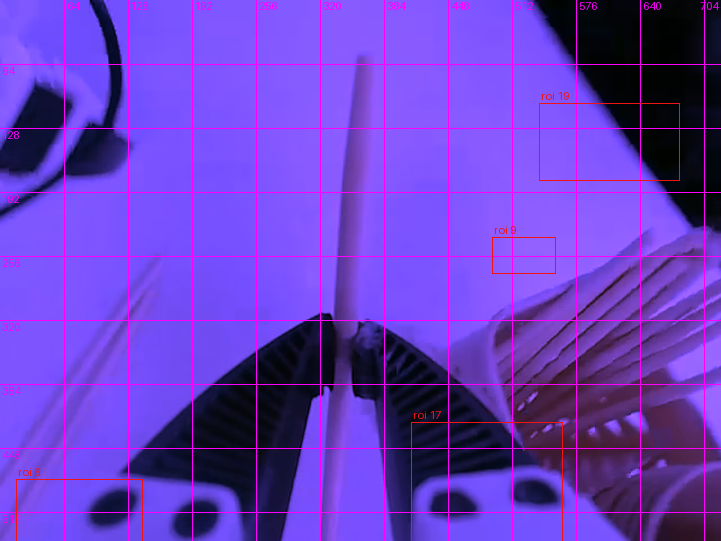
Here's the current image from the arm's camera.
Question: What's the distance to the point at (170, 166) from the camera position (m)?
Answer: 0.364

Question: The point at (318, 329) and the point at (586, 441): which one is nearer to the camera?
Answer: point at (318, 329)

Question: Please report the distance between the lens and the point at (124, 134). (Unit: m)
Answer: 0.363

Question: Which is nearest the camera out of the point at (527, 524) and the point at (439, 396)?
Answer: point at (527, 524)

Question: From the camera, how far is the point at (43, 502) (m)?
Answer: 0.263

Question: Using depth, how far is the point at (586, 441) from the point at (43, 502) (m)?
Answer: 0.275

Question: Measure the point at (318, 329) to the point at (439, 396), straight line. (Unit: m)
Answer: 0.038

